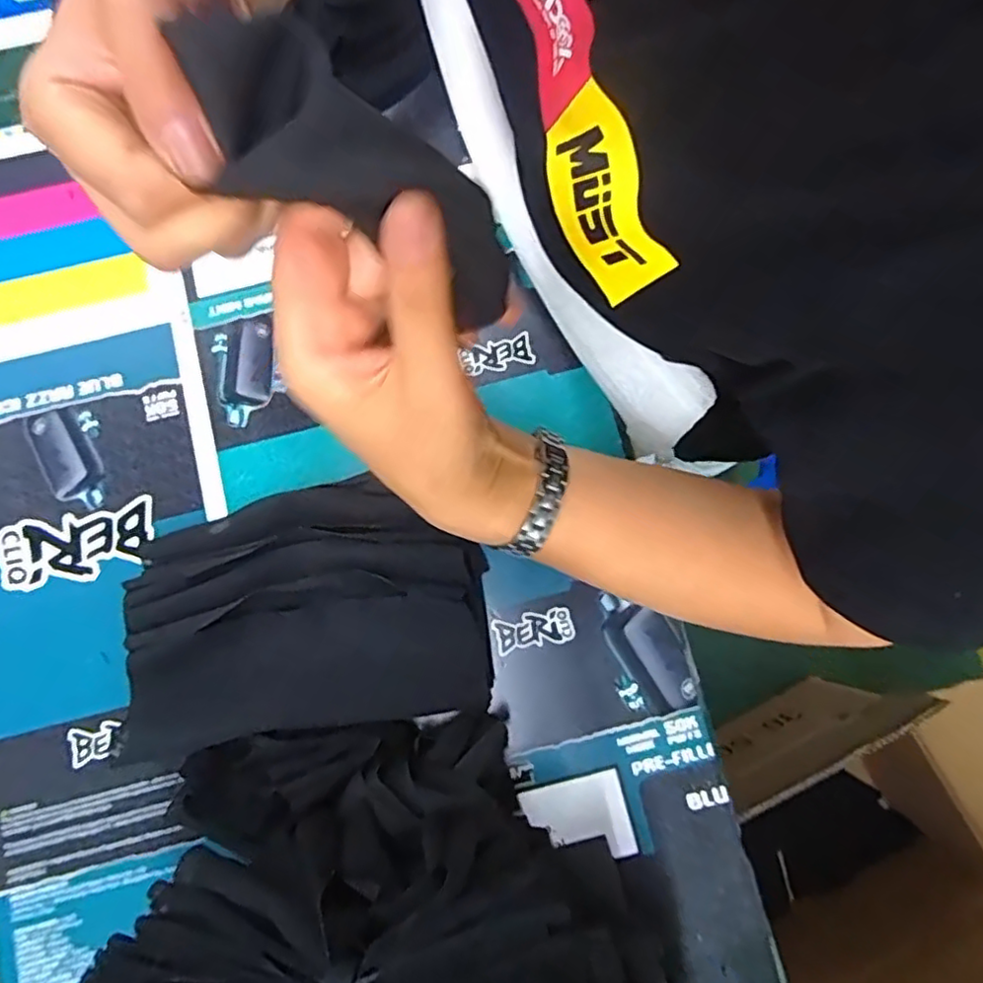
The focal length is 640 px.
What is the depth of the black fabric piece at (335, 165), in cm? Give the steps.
Edges: (170, 20), (492, 324)
Actual size ≈ 13.5 cm
Size in pixels = √((492 - 170)² + (324 - 20)²) = 443 px
Distance = focal length · actual size / size in pixels = 640 · 13.5 / 443 = 19.5 cm
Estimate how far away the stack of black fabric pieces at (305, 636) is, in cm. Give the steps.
Edges: (124, 646), (482, 581)
Actual size ≈ 18.2 cm
Size in pixels = √((482 - 124)² + (646 - 581)²) = 364 px
Distance = focal length · actual size / size in pixels = 640 · 18.2 / 364 = 32.0 cm
